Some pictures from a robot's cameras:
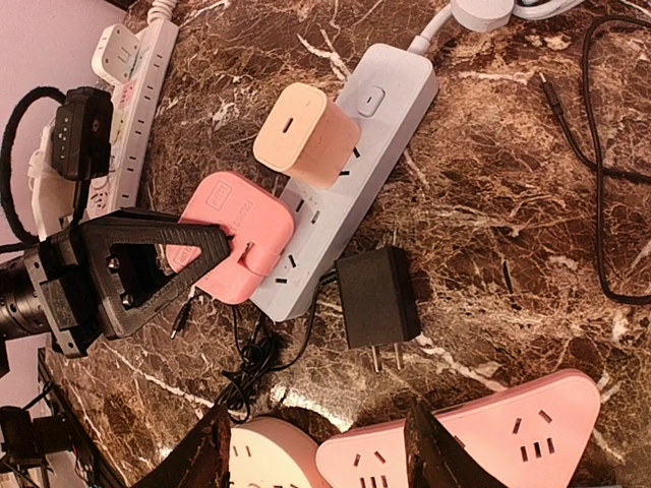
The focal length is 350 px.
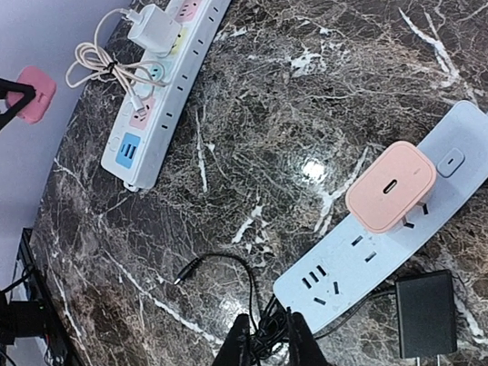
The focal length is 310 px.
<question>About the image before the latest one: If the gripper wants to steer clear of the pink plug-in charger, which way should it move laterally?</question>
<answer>right</answer>
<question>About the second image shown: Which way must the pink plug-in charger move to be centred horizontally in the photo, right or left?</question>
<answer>left</answer>
